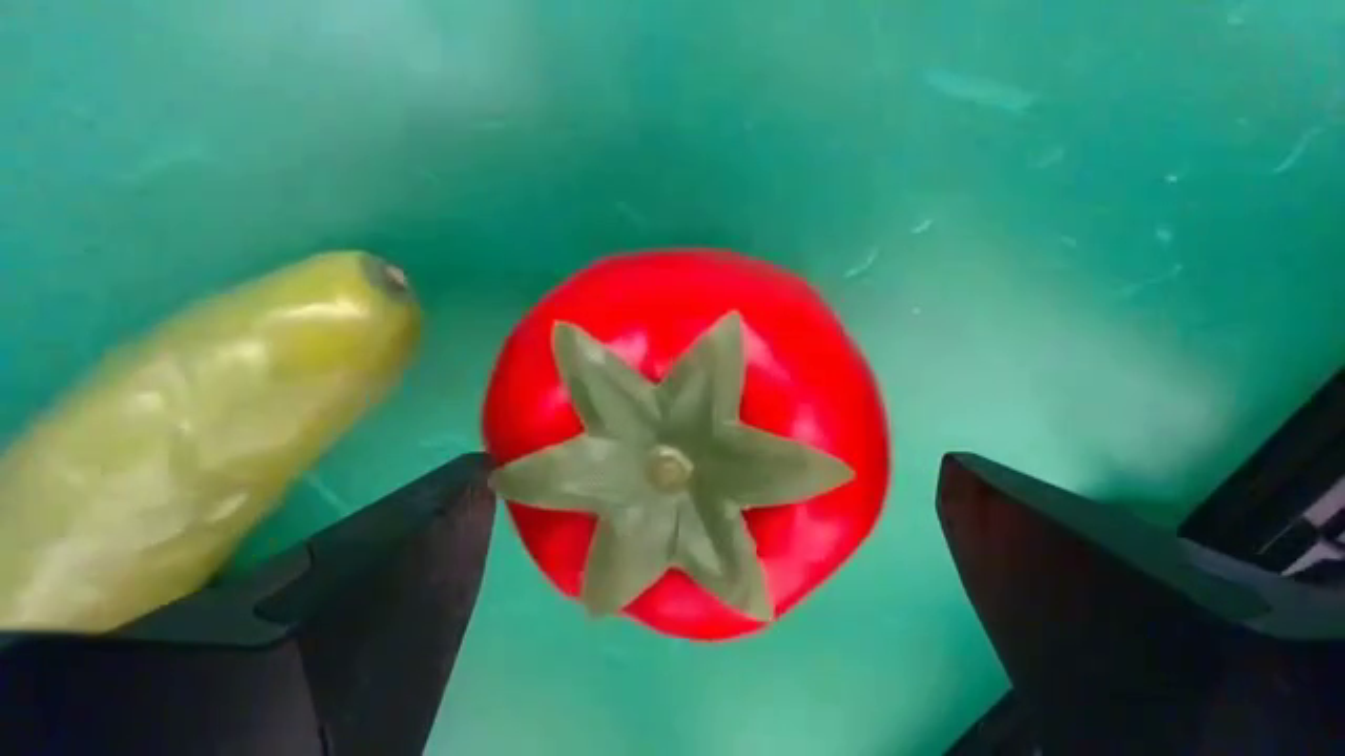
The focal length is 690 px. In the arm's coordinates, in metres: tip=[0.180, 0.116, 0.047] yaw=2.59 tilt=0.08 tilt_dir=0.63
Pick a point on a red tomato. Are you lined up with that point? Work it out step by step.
Red tomato: pixel (684, 473)
Spot straight below the gripper: (737, 489)
Offset right in the image ≈ -0.008 m
Offset up in the image ≈ 0.011 m
Image right, in the arm's axes = (cos(yaw), sin(yaw)) = (cos(2.59), sin(2.59)) = (-0.852, 0.524)
Image up, in the arm's axes = (-sin(yaw), cos(yaw)) = (-0.524, -0.852)
Move = offset right * image right + offset up * image up = -0.008 * (-0.852, 0.524) + 0.011 * (-0.524, -0.852) = (0.001, -0.014) m
New position = tip + move = (0.180, 0.116) + (0.001, -0.014) = (0.181, 0.102) m
Distance to move = sqrt(0.001^2 + (-0.014)^2) = 0.014 m
Lined up (within 0.02 m)? 0.014 < 0.02, so yes
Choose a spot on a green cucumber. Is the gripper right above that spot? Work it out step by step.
Green cucumber: pixel (190, 454)
Spot straight below the gripper: (737, 489)
Offset right in the image ≈ -0.097 m
Offset up in the image ≈ -0.001 m
Image right, in the arm's axes = (cos(yaw), sin(yaw)) = (cos(2.59), sin(2.59)) = (-0.852, 0.524)
Image up, in the arm's axes = (-sin(yaw), cos(yaw)) = (-0.524, -0.852)
Move = offset right * image right + offset up * image up = -0.097 * (-0.852, 0.524) + (-0.001) * (-0.524, -0.852) = (0.083, -0.050) m
New position = tip + move = (0.180, 0.116) + (0.083, -0.050) = (0.263, 0.066) m
Distance to move = sqrt(0.083^2 + (-0.050)^2) = 0.097 m
Lined up (within 0.02 m)? 0.097 >= 0.02, so no
